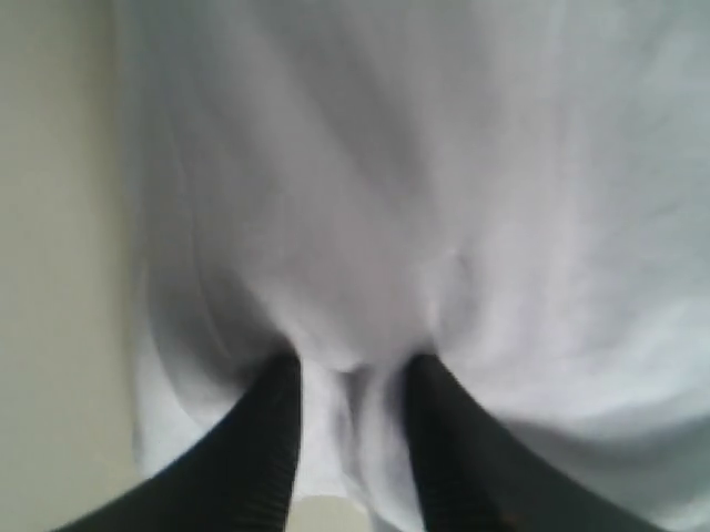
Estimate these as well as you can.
[request] The spot at (x=312, y=214) is further than the spot at (x=494, y=462) by how much? (in centimeters) Answer in JSON.
[reply] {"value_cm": 3}
[request] Of the spot at (x=118, y=175) and the spot at (x=141, y=428), which lies nearer to the camera? Answer in JSON.
[reply] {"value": "spot at (x=118, y=175)"}
[request] How far is the spot at (x=265, y=323) from where the picture was taken? (in centimeters) Answer in JSON.
[reply] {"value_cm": 11}
[request] What's the distance from my viewpoint to the spot at (x=135, y=267)? (in centimeters) Answer in JSON.
[reply] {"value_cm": 12}
